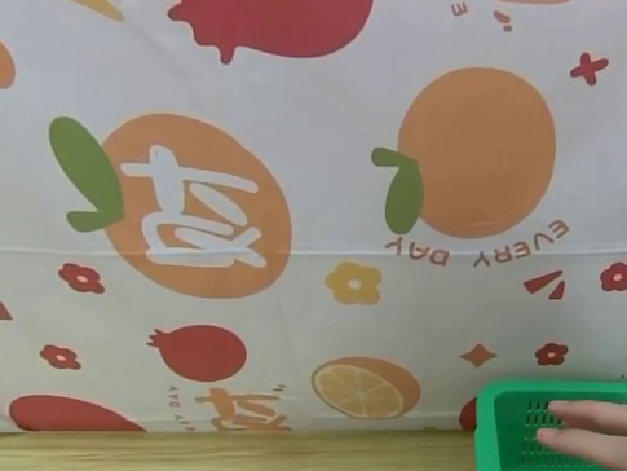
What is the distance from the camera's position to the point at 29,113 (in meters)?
0.444

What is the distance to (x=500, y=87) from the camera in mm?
389

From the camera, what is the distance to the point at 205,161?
45.0cm

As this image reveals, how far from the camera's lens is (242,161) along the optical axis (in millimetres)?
444

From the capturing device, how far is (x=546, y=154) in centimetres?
40.9

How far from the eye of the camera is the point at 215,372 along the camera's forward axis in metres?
0.563

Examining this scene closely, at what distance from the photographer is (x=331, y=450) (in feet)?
1.925

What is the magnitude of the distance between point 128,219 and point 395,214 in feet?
0.594

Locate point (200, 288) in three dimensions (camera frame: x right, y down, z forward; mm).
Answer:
(-83, 46, 506)

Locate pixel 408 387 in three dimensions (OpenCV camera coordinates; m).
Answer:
(0.083, 0.155, 0.555)

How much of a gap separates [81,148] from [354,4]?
201mm

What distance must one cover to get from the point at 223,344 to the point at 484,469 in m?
0.247

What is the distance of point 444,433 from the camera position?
58.8 cm

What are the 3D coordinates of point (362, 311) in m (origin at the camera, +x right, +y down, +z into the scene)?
(0.038, 0.067, 0.503)

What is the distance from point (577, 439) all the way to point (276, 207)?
0.277 meters

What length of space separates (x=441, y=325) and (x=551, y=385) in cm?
13.9

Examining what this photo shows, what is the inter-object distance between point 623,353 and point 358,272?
0.264m

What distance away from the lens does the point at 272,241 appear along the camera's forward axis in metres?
0.472
